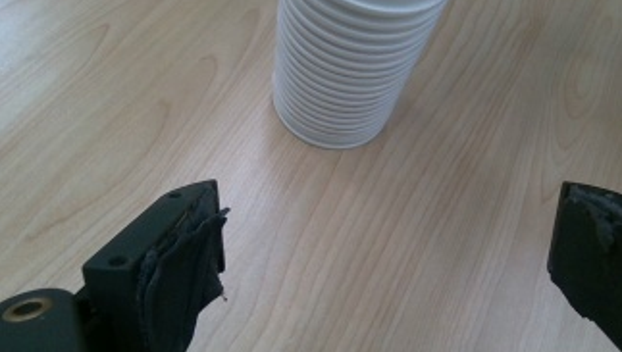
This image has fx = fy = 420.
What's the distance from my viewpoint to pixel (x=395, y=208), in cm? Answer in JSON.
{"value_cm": 23.4}
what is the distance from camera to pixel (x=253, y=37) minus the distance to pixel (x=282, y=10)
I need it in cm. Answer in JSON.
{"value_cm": 8.6}
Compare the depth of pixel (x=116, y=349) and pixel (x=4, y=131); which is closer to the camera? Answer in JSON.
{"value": "pixel (x=116, y=349)"}
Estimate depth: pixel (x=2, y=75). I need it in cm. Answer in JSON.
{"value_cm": 24.4}
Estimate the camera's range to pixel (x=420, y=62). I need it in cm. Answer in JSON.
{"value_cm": 28.5}
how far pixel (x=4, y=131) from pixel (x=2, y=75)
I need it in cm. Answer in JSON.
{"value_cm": 3.6}
